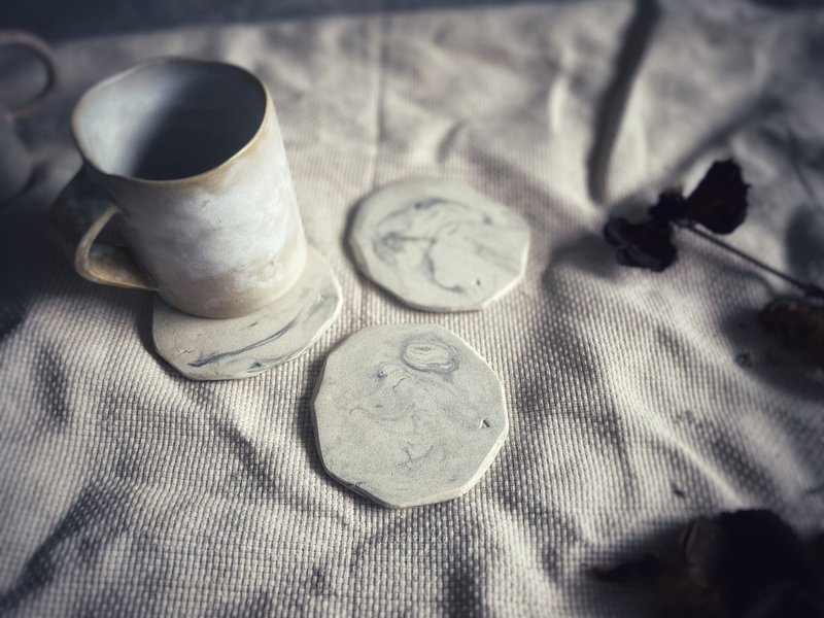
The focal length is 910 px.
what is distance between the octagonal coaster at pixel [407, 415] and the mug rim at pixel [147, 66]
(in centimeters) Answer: Around 19.9 cm, point to point.
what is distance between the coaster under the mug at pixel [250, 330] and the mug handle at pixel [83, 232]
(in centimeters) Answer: Around 9.2 cm, point to point.
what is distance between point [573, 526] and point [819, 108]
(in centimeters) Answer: Around 31.2 cm, point to point.
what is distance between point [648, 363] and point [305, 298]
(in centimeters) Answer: Around 16.9 cm, point to point.
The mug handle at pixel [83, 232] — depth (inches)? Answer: 15.0 in from the camera.
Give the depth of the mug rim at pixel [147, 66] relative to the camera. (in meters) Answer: I'd estimate 0.417 m.
